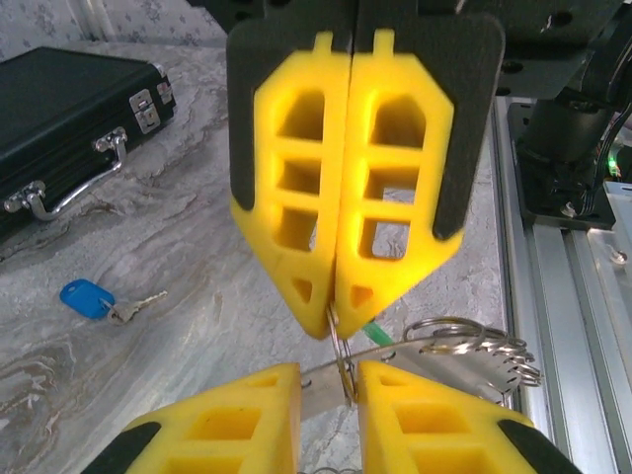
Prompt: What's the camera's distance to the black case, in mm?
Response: 353

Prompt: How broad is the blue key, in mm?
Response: 22

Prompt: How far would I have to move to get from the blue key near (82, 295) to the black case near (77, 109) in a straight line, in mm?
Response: 183

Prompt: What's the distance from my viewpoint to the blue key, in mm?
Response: 281

